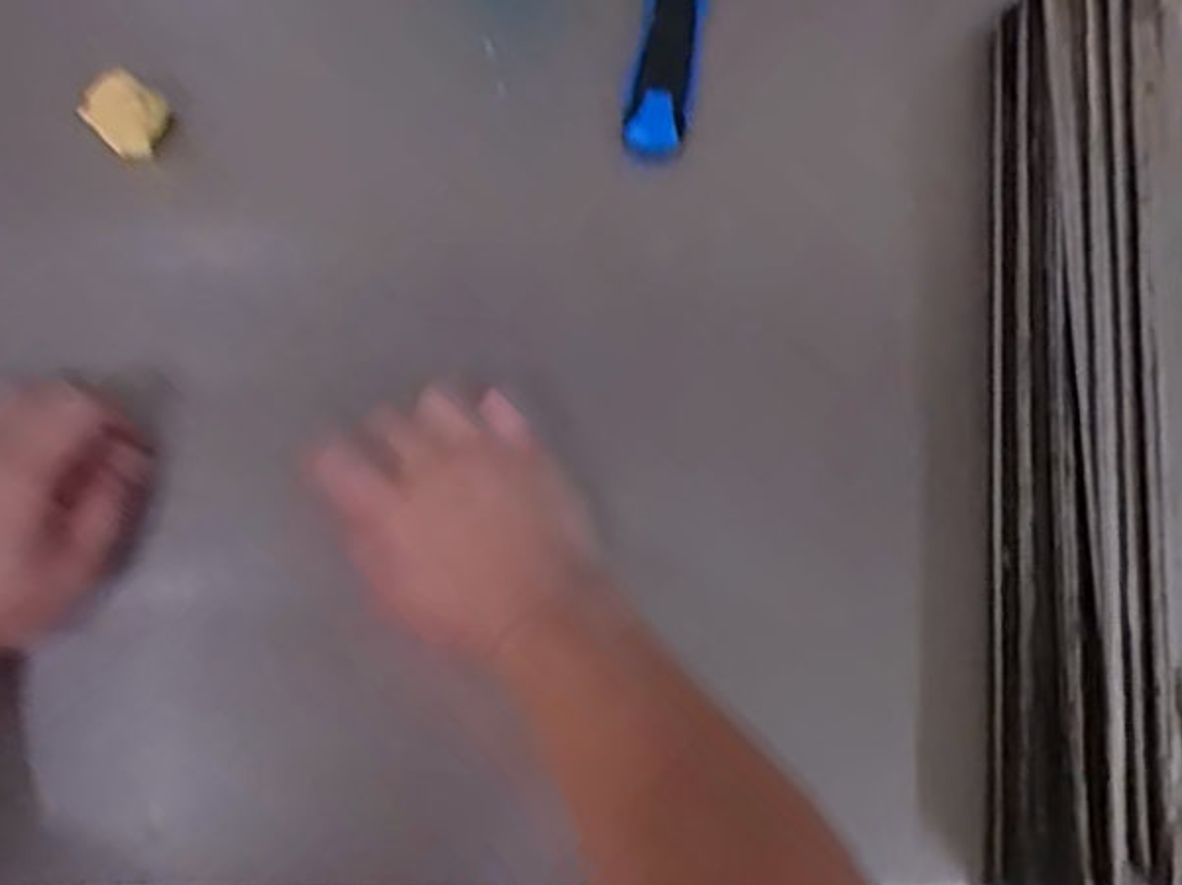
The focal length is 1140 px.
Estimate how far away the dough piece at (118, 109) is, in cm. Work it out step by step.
Opposite edges: (84, 89), (159, 144)
Physical size ≈ 4.6 cm
Size in pixels = √((159 − 84)² + (144 − 89)²) = 93 px
Distance = focal length × physical size / size in pixels = 1140 × 4.6 / 93 = 56.4 cm
